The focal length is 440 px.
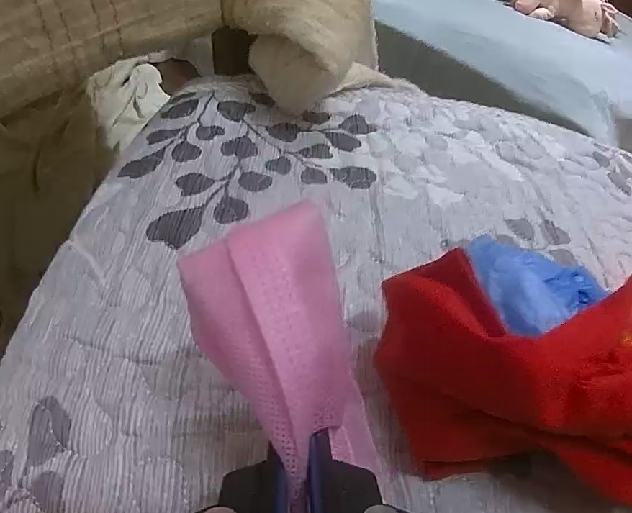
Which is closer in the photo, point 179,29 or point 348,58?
point 348,58

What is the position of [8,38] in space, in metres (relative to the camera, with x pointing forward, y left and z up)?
(0.220, 0.203, 0.158)

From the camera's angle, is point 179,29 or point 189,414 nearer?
point 189,414

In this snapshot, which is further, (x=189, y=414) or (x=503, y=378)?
(x=189, y=414)

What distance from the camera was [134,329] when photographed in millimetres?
167

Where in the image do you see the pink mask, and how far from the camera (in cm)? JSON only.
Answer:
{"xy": [276, 317], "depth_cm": 10.1}

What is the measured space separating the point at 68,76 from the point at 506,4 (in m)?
1.173

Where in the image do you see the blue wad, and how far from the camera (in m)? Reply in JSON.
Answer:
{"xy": [535, 288], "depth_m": 0.145}

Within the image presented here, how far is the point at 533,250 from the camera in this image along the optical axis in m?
0.218

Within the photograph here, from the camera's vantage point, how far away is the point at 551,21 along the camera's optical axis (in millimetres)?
946

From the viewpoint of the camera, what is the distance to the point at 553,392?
101 millimetres

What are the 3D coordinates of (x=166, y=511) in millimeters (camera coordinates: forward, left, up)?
(119, 48, -81)

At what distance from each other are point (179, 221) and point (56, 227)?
35.31 inches

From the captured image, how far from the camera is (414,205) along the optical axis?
9.16 inches

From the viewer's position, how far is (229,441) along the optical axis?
0.139m

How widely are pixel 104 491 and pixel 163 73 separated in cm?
174.2

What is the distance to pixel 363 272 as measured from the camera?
19.7 centimetres

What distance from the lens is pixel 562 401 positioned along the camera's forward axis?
10.1 centimetres

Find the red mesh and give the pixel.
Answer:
(535, 389)

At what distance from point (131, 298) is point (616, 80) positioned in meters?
0.856
